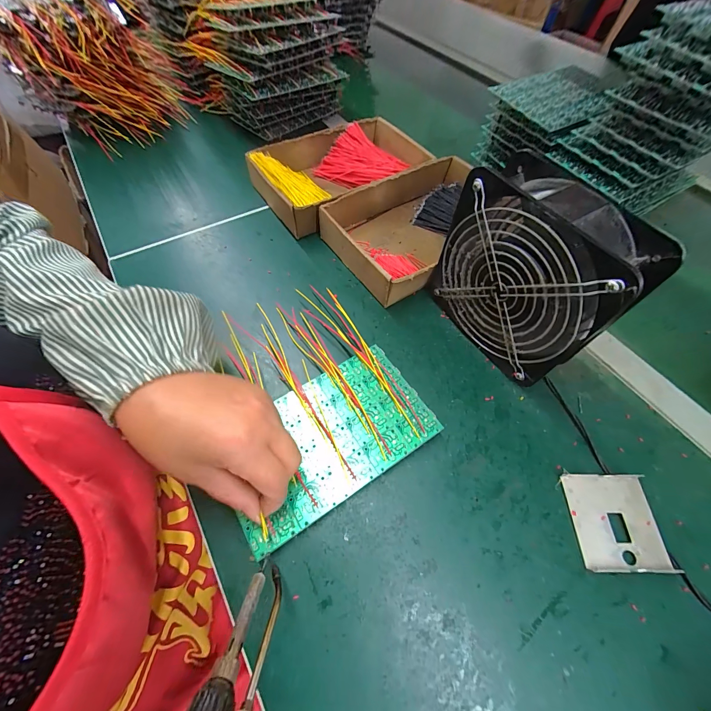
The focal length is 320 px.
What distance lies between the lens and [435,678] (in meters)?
0.20

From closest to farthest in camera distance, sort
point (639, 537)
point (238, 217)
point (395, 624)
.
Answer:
point (395, 624), point (639, 537), point (238, 217)

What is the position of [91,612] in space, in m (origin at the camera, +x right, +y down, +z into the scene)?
(-0.121, 0.118, 0.145)

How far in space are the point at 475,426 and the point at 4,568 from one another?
318mm

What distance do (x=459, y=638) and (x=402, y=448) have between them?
13.0cm

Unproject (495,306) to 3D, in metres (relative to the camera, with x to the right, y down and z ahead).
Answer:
(0.129, -0.045, 0.290)

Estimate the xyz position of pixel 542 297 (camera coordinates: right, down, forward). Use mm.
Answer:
(145, -45, 244)

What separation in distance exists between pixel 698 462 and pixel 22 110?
1.76 m

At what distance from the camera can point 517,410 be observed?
304 mm

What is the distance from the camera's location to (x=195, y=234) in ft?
1.38

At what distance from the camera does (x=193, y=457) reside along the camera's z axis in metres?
0.18

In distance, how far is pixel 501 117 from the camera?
0.43m

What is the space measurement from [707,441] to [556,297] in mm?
235

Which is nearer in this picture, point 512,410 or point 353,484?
point 353,484

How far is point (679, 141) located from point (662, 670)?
456mm

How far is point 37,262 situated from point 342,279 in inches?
10.40

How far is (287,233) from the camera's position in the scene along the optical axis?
42.0cm

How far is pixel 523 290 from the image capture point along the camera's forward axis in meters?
0.26

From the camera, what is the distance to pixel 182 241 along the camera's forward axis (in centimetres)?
41.2

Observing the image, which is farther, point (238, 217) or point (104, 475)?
point (238, 217)

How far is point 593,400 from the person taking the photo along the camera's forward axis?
0.31m

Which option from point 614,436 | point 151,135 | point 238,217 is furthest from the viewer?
point 151,135

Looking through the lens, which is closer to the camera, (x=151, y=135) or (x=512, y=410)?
(x=512, y=410)
